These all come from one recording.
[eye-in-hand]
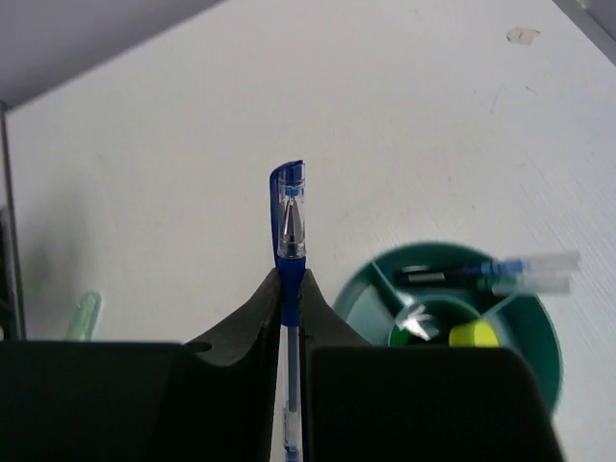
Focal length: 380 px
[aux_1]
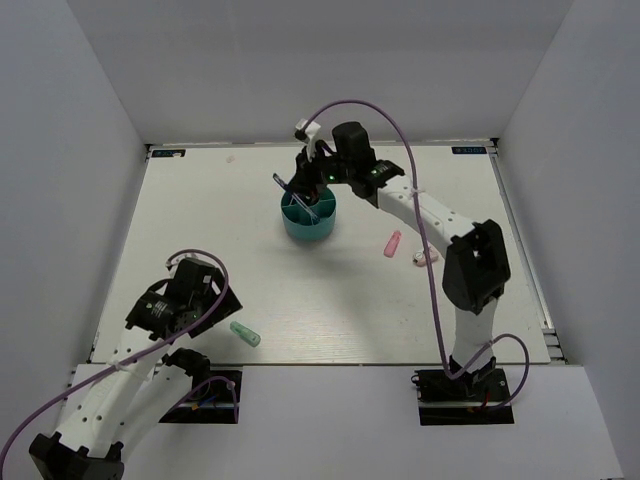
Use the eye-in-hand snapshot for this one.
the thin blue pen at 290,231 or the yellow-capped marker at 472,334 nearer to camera The thin blue pen.
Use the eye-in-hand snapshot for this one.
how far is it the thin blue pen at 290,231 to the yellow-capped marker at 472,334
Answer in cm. 13.6 cm.
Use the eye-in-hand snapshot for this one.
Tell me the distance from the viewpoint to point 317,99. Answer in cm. 44.4 cm.
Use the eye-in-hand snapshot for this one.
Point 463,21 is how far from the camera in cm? 43.3 cm.
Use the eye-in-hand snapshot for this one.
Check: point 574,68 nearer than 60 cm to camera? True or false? True.
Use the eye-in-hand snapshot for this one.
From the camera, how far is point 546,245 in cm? 34.0 cm.
